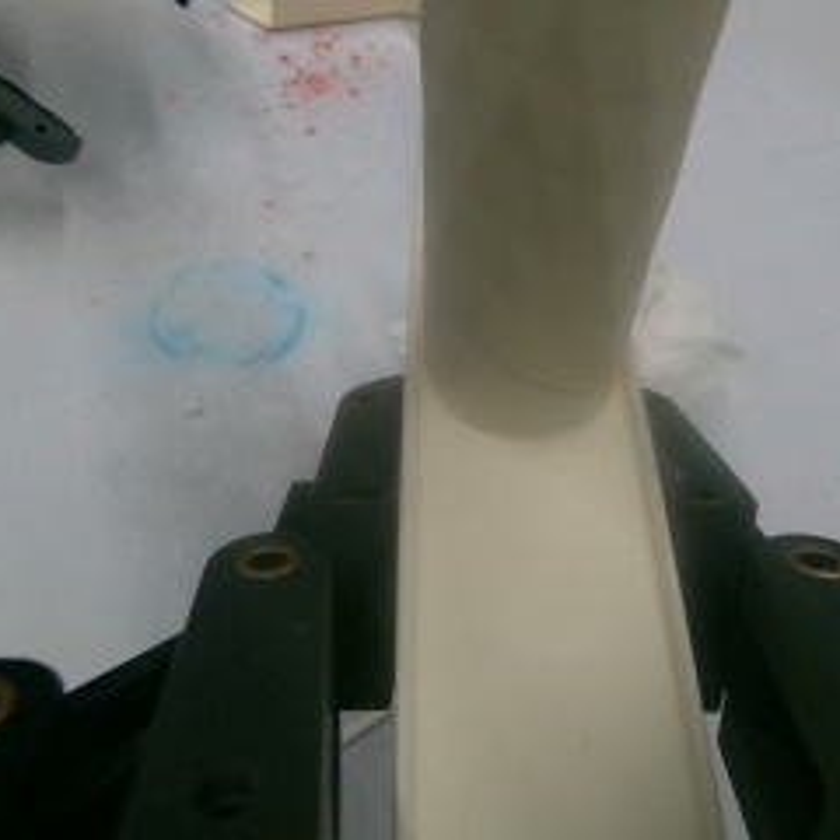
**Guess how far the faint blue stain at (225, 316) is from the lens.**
The depth is 24.2 centimeters.

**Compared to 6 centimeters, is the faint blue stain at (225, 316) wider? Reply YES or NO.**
NO.

